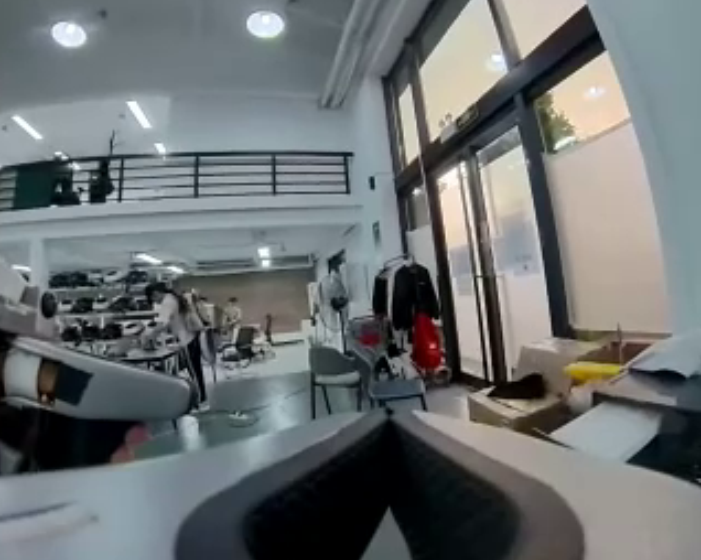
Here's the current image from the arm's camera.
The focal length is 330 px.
Query: What's the z-distance of the surface at (402,184) from the camera? Use meters.
Result: 4.25 metres
Query: Is the surface at (627,230) nearer the camera than the surface at (106,281) is? Yes or no?
Result: Yes
Query: How far is the surface at (106,281) away from the surface at (402,184)? Use meters.
Result: 4.63 metres
Query: Compute the depth of the surface at (336,146) in camera coordinates. Use meters.
Result: 5.45 metres
Query: Find the real distance, not the image one, between the surface at (627,230) and the surface at (265,294). Use meters.
Result: 6.10 metres
Query: How far away from the viewer does the surface at (265,294) sit? Use meters.
Result: 6.63 metres
Query: Distance of the surface at (336,146) relative to the surface at (267,76)? Use meters.
Result: 1.68 metres
Query: checking depth order, the surface at (267,76) or the surface at (552,109) nearer the camera?
Result: The surface at (552,109)
